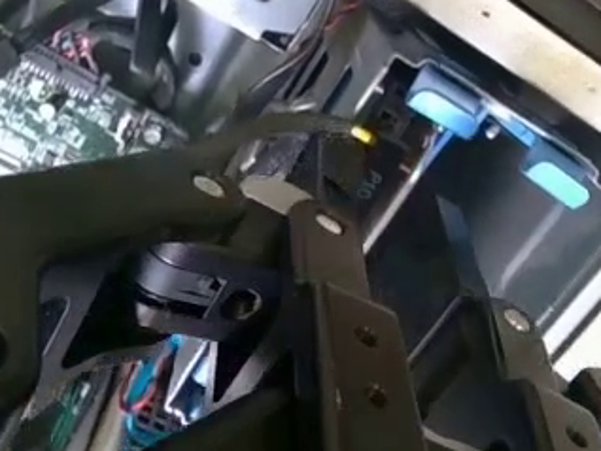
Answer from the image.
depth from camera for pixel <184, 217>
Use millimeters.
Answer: Approx. 101 millimeters.
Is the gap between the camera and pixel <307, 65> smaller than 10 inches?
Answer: Yes.
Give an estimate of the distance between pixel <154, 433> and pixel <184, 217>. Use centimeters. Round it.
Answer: Approx. 19 centimeters.
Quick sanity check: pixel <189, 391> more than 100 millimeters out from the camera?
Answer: Yes.
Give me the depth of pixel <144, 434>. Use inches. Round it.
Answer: Approx. 11 inches.
